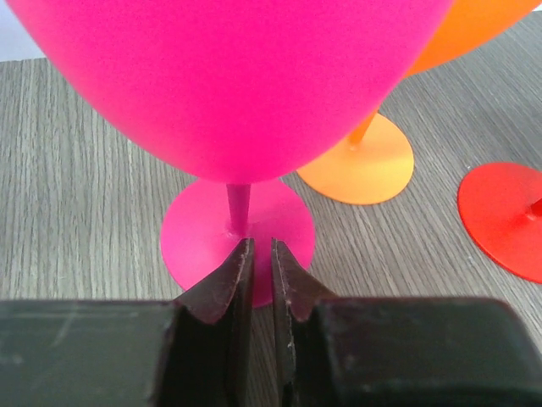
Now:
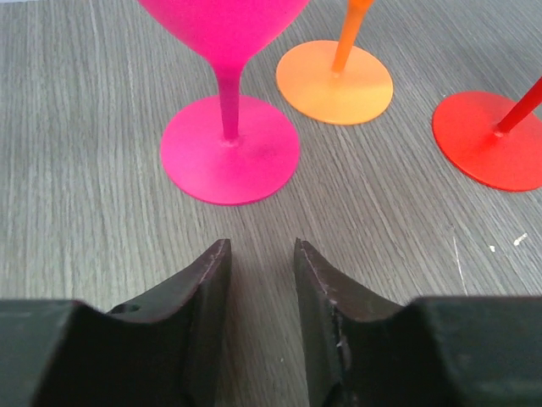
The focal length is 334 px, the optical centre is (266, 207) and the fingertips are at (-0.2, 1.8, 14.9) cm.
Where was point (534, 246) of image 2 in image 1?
out of view
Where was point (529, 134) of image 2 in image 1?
out of view
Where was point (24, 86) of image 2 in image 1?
[13, 160]
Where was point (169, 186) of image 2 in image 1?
[170, 284]
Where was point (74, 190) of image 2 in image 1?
[62, 289]
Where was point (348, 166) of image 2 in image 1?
[368, 256]
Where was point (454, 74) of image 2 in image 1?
[477, 141]
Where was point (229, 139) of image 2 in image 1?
[237, 230]
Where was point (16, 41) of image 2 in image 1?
[8, 107]
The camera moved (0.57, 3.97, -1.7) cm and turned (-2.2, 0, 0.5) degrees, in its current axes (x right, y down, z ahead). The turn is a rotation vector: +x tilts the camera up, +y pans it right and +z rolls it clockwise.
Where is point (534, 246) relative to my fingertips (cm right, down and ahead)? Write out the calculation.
In image 1: out of view, so can't triangulate
Estimated depth ≈ 16.7 cm
Right of the camera ≈ 13.6 cm
Down from the camera ≈ 2.0 cm
From the fingertips = (right, down, depth) − fingertips = (13.6, 2.0, 16.7) − (-0.2, 1.8, 14.9) = (13.8, 0.2, 1.8) cm
Between the fingers? no
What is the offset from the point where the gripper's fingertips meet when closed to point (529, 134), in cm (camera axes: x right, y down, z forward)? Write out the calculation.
In image 1: out of view, so can't triangulate
Estimated depth ≈ 19.9 cm
Right of the camera ≈ 15.9 cm
Down from the camera ≈ -4.4 cm
From the fingertips = (right, down, depth) − fingertips = (15.9, -4.4, 19.9) − (-0.2, 1.8, 14.9) = (16.1, -6.2, 5.0) cm
Between the fingers? no
